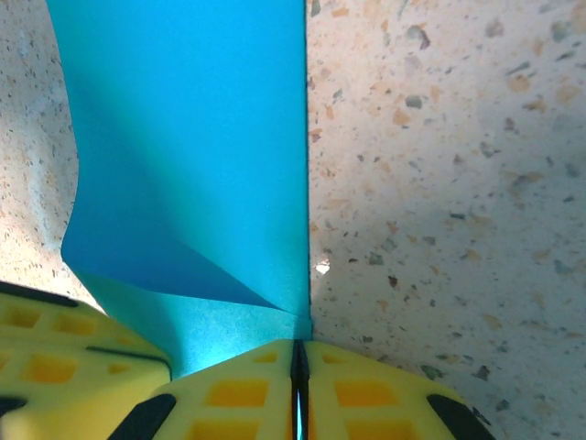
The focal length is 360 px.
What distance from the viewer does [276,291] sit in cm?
9.2

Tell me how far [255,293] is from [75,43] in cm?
9.6

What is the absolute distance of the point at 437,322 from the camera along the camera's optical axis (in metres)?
0.072

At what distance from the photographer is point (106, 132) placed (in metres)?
0.114

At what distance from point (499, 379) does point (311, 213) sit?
0.162 ft

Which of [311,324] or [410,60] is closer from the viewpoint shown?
[410,60]

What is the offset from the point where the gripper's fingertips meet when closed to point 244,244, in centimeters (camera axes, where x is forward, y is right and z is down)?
(0.0, -1.4, -2.9)

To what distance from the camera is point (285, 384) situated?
0.067 m

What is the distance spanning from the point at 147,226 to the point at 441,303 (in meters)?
0.089

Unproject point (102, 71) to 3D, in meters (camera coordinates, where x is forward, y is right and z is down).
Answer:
(0.106, -0.057, -0.045)

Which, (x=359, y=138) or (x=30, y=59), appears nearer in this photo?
(x=359, y=138)

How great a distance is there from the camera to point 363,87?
0.068 metres

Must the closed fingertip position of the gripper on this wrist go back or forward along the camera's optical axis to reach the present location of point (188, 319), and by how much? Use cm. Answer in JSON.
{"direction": "forward", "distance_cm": 2.0}

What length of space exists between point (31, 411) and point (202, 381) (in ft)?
0.108

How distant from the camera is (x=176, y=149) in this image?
9.8cm

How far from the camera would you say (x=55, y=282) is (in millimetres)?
168

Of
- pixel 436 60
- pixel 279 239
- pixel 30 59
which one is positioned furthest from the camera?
pixel 30 59

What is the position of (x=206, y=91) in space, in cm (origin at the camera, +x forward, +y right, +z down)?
(8.7, -2.1, -3.2)

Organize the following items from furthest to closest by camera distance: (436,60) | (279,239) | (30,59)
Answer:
1. (30,59)
2. (279,239)
3. (436,60)

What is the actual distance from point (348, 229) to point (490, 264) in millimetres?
28

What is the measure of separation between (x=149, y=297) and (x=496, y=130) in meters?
0.112

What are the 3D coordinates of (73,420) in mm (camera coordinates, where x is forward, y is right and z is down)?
(73, -45, 40)

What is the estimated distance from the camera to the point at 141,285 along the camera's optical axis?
0.123m

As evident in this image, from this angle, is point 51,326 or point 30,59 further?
point 30,59

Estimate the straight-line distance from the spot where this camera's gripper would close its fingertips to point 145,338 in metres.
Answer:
0.050

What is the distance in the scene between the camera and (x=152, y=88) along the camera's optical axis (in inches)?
3.82

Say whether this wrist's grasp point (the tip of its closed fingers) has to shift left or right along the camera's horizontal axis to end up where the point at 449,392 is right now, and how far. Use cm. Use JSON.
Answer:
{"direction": "right", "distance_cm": 2.6}
